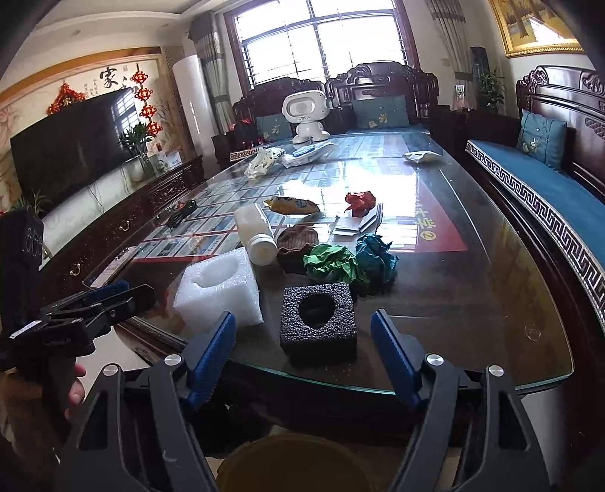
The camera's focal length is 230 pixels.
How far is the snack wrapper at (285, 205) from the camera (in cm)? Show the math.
Physical size: about 10.0 cm
Opposite edges: (264, 204), (319, 208)
Size in pixels = sqrt((319 - 264)^2 + (208 - 204)^2) = 55 px
Depth = focal length * physical size / size in pixels = 230 * 10.0 / 55 = 41.8 cm
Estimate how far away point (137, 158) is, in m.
1.816
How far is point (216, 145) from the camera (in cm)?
203.7
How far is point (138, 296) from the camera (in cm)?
13.2
